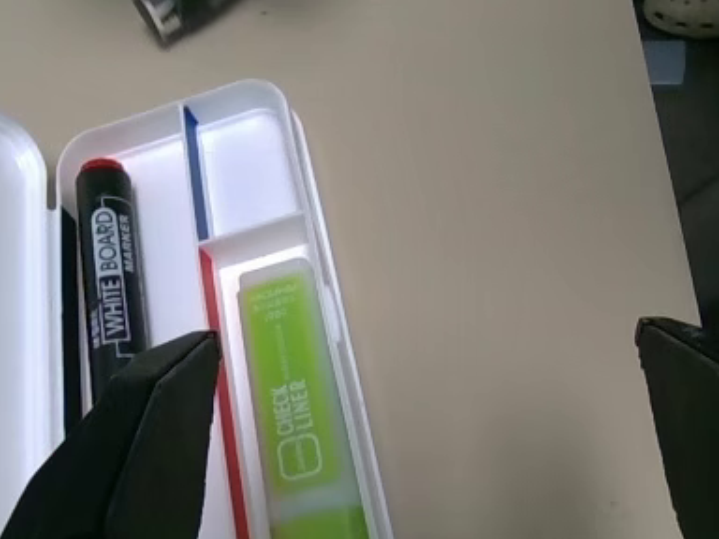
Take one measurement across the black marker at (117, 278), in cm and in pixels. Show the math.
Actual size ≈ 1.8 cm
Edge pixels: (83, 282), (141, 277)
Size in the image = sqrt((141 - 83)^2 + (282 - 277)^2) = 58 px
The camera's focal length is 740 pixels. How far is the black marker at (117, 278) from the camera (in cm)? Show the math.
Distance = focal length * actual size / size in the image = 740 * 1.8 / 58 = 23.0 cm
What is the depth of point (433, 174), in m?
0.249
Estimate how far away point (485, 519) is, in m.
0.199
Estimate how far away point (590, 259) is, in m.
0.225
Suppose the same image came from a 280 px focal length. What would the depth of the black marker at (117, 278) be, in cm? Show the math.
Distance = focal length * actual size / size in the image = 280 * 1.8 / 58 = 8.7 cm
